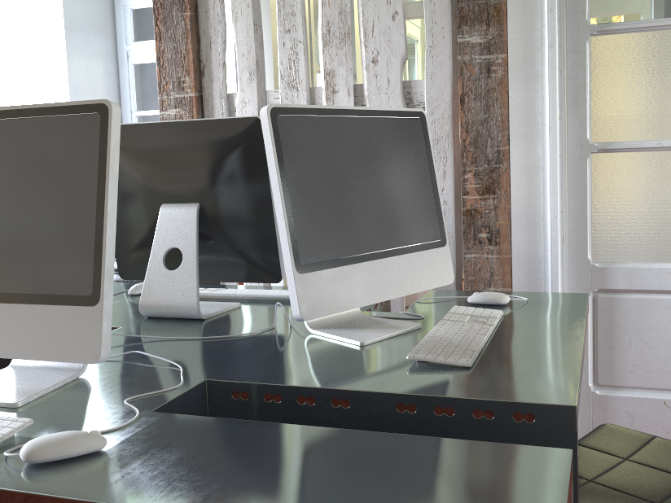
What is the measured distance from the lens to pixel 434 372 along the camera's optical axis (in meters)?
1.26

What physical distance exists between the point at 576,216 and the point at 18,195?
195 centimetres

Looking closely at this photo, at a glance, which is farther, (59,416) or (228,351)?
(228,351)

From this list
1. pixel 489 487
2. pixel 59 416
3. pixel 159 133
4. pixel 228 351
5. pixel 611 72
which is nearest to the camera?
pixel 489 487

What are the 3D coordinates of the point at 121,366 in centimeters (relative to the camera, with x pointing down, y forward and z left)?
(22, 139, 40)

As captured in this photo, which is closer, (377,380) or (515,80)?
(377,380)

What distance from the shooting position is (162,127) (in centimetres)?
179

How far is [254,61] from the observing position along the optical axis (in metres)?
2.93

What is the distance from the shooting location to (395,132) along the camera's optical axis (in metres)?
1.60

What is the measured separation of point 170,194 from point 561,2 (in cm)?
153

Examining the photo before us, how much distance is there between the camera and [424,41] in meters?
4.99

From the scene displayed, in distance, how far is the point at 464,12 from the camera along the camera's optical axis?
8.41 feet

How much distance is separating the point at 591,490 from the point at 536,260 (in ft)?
4.28

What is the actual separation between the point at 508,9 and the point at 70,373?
1.93 metres

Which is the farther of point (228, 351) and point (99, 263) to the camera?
point (228, 351)

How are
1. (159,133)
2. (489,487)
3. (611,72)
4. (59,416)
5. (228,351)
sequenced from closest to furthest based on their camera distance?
(489,487), (59,416), (228,351), (159,133), (611,72)

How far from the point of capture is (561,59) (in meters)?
2.47

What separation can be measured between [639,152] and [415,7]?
288 cm

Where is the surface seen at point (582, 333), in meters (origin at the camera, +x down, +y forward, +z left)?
(0.17, 1.47, -0.51)

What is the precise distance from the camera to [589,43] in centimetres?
248

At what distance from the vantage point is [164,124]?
1.78 m

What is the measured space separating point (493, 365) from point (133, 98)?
622 centimetres

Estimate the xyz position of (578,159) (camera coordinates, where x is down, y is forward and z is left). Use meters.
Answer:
(-0.33, 2.54, -0.87)
